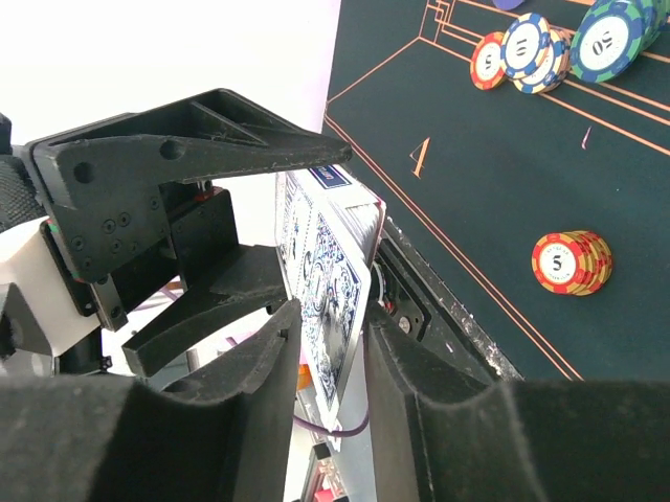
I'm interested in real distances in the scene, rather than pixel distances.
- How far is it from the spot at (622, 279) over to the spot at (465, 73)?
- The 3D distance between the spot at (622, 279) and the spot at (465, 73) comes to 0.211 m.
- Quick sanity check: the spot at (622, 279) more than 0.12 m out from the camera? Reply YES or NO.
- YES
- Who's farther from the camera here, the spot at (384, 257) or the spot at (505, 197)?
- Of the pair the spot at (384, 257) and the spot at (505, 197), the one farther out is the spot at (384, 257).
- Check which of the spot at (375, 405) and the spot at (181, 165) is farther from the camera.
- Between the spot at (181, 165) and the spot at (375, 405), the one that lies farther from the camera is the spot at (181, 165).
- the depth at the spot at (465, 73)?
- Along the camera's viewing axis, the spot at (465, 73) is 0.353 m out.
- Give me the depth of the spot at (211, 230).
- The distance between the lens and the spot at (211, 230) is 0.229 m.
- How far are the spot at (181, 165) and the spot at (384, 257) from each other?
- A string stretched from the spot at (181, 165) to the spot at (384, 257) would measure 0.376 m.
